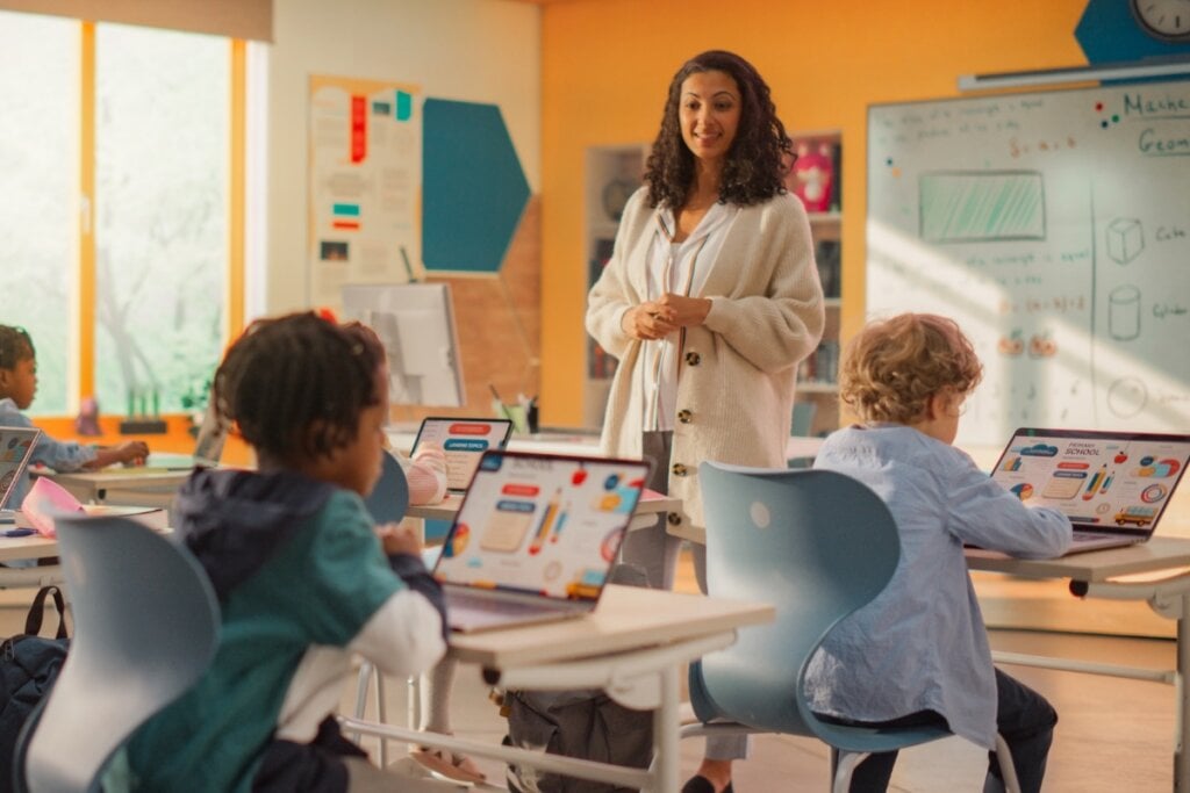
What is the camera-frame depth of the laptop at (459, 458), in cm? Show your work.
Edges: (411, 447), (505, 447)
True size across the view ≈ 21.2 cm
Apparent size = 505 - 411 = 94 px
Focal length ≈ 1600 px
Depth = focal length · true size / apparent size = 1600 · 21.2 / 94 = 360.9 cm
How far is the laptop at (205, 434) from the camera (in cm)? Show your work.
Edges: (145, 465), (213, 401)
True size across the view ≈ 29.3 cm
Apparent size = √((213 - 145)² + (465 - 401)²) = 93 px
Depth = focal length · true size / apparent size = 1600 · 29.3 / 93 = 504.1 cm
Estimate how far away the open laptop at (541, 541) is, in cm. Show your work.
Edges: (449, 629), (647, 464)
True size across the view ≈ 33.5 cm
Apparent size = √((647 - 449)² + (629 - 464)²) = 258 px
Depth = focal length · true size / apparent size = 1600 · 33.5 / 258 = 207.8 cm
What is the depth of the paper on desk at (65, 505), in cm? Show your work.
Edges: (38, 478), (156, 511)
True size across the view ≈ 23.1 cm
Apparent size = √((156 - 38)² + (511 - 478)²) = 123 px
Depth = focal length · true size / apparent size = 1600 · 23.1 / 123 = 300.5 cm
